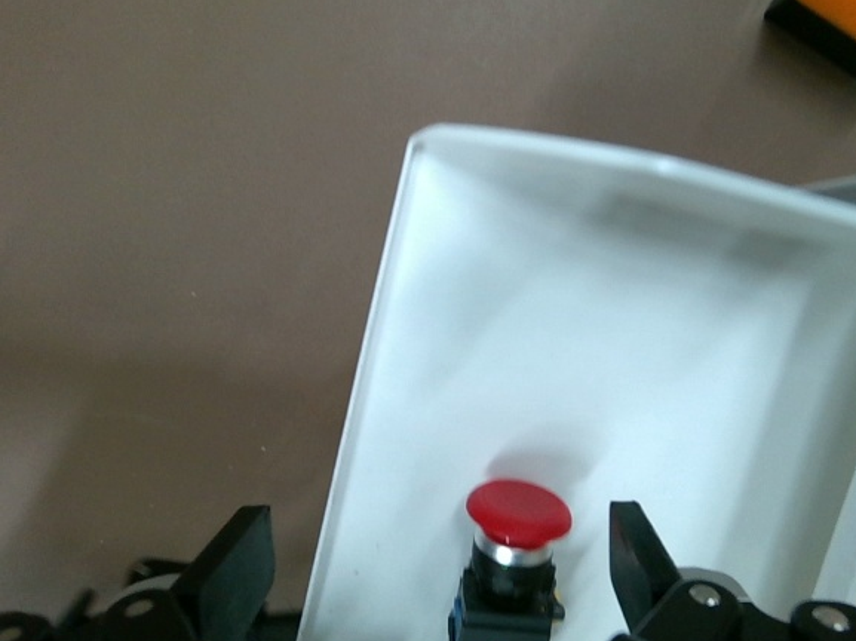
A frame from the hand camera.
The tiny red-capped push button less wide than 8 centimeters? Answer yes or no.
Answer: Yes
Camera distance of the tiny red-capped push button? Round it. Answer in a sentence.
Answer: The tiny red-capped push button appears at a camera distance of 20 centimeters.
